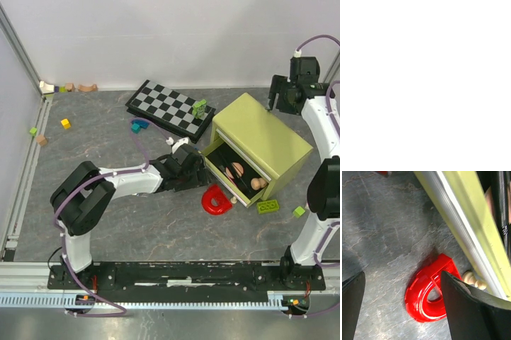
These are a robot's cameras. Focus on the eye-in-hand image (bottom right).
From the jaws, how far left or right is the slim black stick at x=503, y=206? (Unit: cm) right 10.4 cm
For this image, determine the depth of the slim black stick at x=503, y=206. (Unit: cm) 15.5 cm
